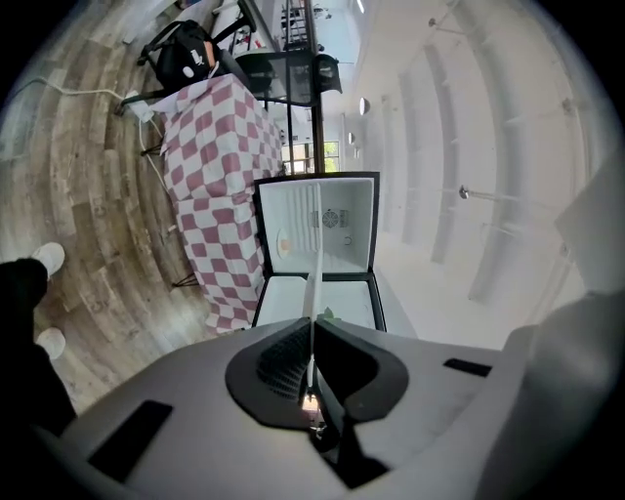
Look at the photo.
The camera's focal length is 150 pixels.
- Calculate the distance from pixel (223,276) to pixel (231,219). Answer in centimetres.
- The vector from pixel (223,276) to pixel (231,219) has a length of 25.8 cm.
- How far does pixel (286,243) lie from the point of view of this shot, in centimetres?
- Pixel (286,243) lies at roughly 71.1 cm from the camera.
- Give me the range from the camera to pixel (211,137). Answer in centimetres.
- Along the camera's viewing axis, pixel (211,137) is 36.4 cm out.
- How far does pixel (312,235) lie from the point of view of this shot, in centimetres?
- The camera sees pixel (312,235) at a depth of 77.9 cm.
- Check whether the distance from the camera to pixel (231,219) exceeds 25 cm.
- Yes
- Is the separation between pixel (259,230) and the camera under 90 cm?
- Yes
